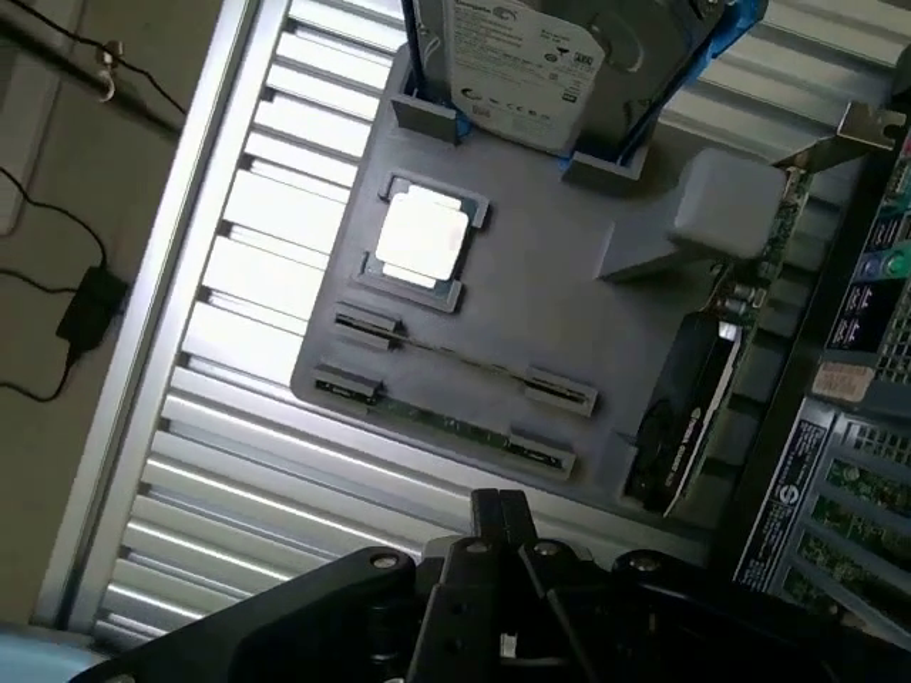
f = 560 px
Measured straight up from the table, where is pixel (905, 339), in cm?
6.9cm
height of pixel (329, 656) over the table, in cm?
23.0cm
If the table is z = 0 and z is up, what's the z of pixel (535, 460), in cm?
2.8cm
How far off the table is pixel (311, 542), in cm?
0.0cm
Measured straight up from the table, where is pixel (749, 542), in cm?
1.9cm
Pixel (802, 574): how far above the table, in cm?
4.1cm
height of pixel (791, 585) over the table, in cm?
3.7cm
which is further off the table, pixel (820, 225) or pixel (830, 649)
Pixel (830, 649)
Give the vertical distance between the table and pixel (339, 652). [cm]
22.8cm
